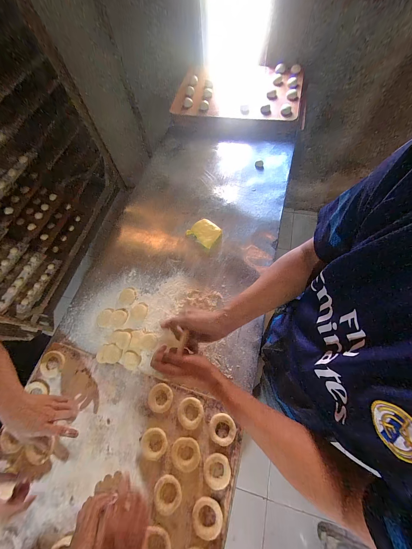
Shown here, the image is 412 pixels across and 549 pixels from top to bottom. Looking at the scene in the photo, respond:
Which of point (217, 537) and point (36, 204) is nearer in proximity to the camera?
point (217, 537)

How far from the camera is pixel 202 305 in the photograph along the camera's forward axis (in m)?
0.663

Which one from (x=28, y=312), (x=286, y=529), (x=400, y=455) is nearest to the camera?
(x=400, y=455)

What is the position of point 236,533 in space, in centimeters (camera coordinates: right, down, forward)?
(15.9, 137.1, 108.5)

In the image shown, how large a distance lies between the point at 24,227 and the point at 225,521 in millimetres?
1630

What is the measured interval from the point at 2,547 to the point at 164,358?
1.870ft

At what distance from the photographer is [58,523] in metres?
0.470

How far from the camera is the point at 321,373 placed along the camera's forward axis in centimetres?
31.7

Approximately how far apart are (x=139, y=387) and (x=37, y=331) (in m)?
1.328

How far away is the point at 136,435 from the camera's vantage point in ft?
1.735

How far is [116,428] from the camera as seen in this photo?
1.771 feet

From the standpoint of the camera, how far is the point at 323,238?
39.6 centimetres

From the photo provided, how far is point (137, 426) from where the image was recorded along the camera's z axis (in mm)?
536

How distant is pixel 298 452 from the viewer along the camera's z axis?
0.328 metres

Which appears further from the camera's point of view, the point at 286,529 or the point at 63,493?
the point at 286,529

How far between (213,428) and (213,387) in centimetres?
21.4

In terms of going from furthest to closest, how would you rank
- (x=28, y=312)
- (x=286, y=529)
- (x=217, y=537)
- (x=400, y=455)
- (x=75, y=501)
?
(x=28, y=312) > (x=286, y=529) > (x=75, y=501) > (x=217, y=537) > (x=400, y=455)

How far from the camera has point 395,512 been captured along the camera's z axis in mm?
213

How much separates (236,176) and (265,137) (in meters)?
0.281

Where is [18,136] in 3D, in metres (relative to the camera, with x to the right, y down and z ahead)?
(-0.920, -0.679, 1.008)

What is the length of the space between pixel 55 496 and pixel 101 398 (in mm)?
213

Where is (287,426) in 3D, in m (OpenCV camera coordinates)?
(0.141, 0.263, 0.355)

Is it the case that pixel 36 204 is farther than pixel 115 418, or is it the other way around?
pixel 36 204
